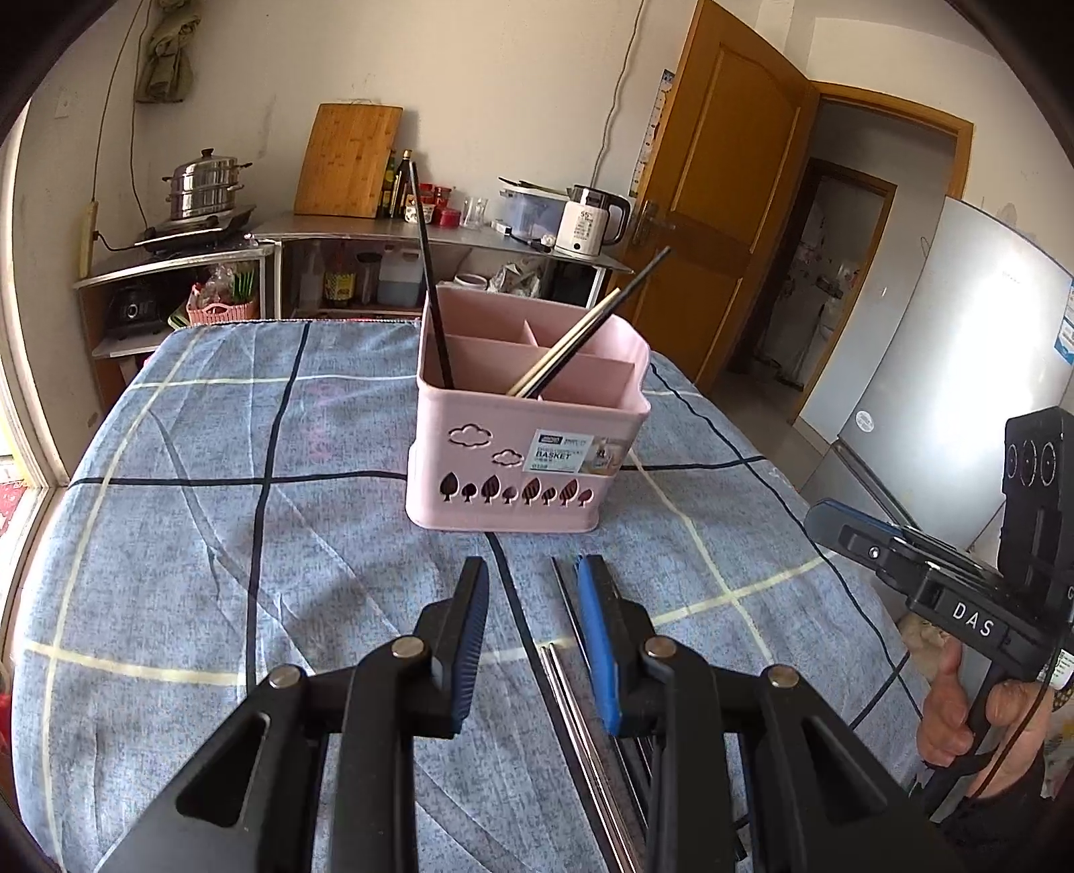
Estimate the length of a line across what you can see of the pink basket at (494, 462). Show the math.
Real size ≈ 16.8 cm
Opposite edges: (520, 531), (542, 301)
Size in the image = √((542 - 520)² + (531 - 301)²) = 231 px
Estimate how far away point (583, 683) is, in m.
0.212
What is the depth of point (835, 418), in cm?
226.0
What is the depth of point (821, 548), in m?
0.357
